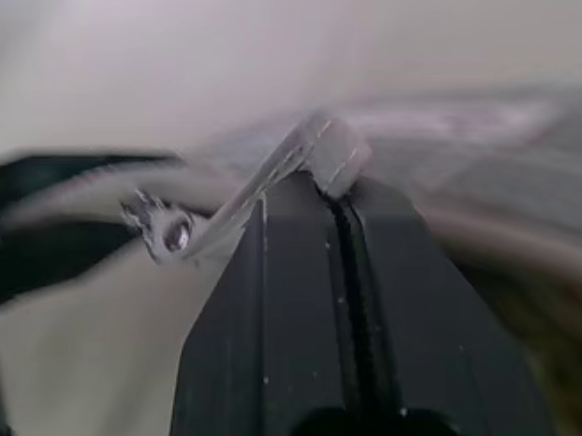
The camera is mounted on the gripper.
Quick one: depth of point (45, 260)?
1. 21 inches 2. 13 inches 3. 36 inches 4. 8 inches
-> 4
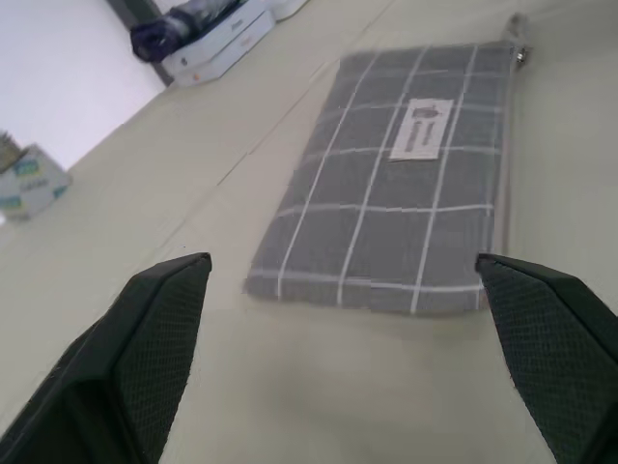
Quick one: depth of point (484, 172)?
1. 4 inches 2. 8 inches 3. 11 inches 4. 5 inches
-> 2
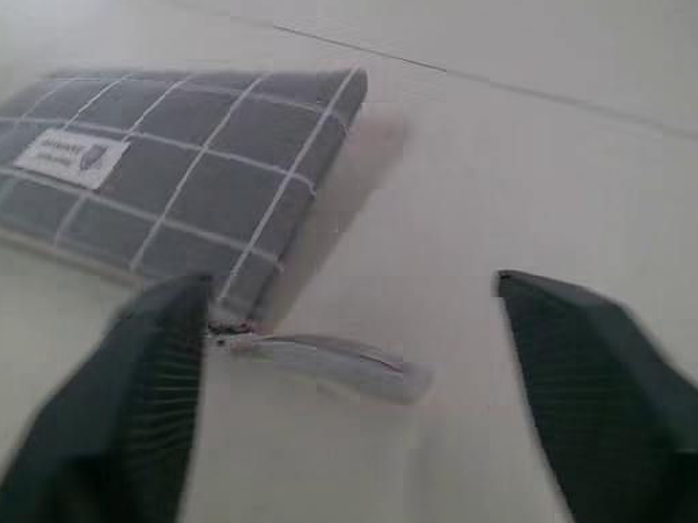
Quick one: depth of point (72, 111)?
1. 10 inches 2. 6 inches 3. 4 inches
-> 1
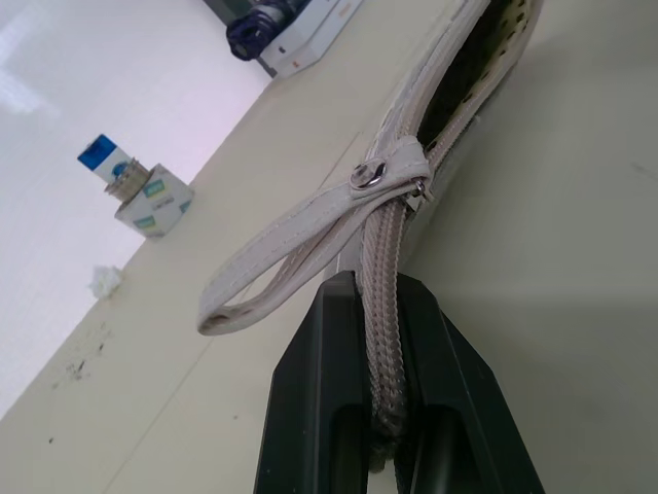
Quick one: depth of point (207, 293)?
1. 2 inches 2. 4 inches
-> 2
